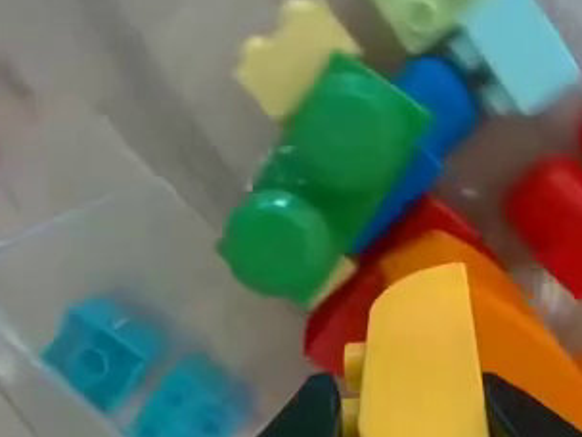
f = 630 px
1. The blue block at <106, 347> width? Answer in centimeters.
Close to 3.4 cm.
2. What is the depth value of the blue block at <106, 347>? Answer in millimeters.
Maybe 218 mm.
